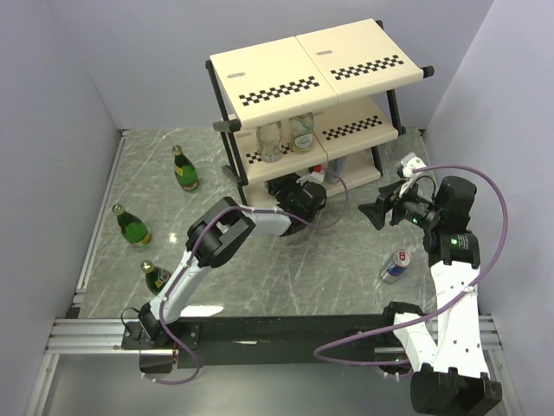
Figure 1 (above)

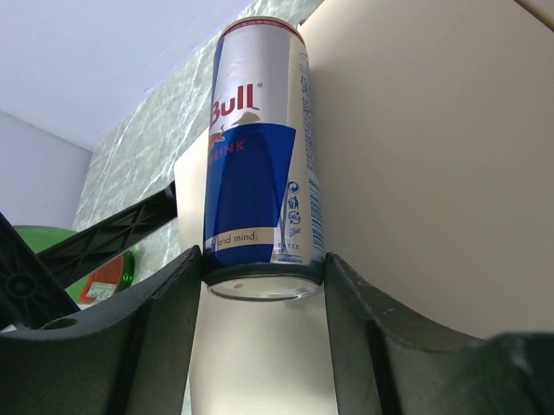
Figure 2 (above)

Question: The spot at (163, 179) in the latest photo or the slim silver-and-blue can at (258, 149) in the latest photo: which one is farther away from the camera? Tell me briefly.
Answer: My answer is the spot at (163, 179) in the latest photo.

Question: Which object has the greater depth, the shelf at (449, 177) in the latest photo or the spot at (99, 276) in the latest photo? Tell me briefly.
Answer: That's the spot at (99, 276) in the latest photo.

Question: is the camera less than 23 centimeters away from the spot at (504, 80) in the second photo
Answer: Yep

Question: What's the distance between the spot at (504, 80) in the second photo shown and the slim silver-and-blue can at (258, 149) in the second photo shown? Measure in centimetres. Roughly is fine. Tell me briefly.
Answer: They're about 9 centimeters apart.

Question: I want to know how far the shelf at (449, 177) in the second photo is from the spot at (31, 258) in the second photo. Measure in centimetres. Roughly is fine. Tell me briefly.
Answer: They're about 21 centimeters apart.

